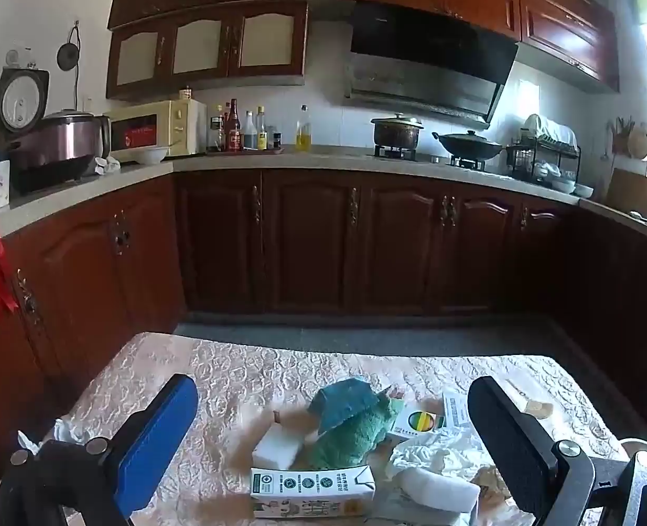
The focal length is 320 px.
(1) What distance is the spot at pixel (389, 478) from the camera at, in m?
Solution: 0.27
(2) What distance is the spot at pixel (324, 410) from the camera at, in m?
Solution: 0.33
(3) What distance is the spot at pixel (88, 165) from the camera at, in m?
Solution: 0.81
(4) What distance is the spot at pixel (384, 143) from the camera at, in m?
Solution: 1.47
